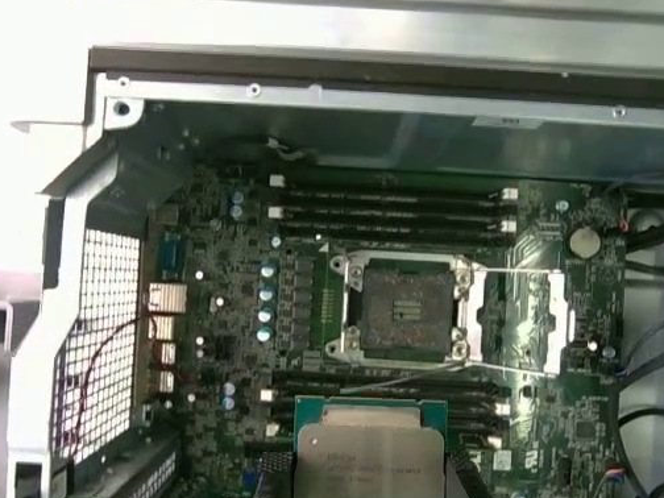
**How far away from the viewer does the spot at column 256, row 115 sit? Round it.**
25 centimeters

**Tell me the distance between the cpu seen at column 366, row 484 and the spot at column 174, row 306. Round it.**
20 centimeters

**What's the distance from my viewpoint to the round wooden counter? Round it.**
no round wooden counter in this image

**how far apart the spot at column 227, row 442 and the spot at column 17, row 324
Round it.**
15 centimeters

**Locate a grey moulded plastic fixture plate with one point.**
no grey moulded plastic fixture plate in this image

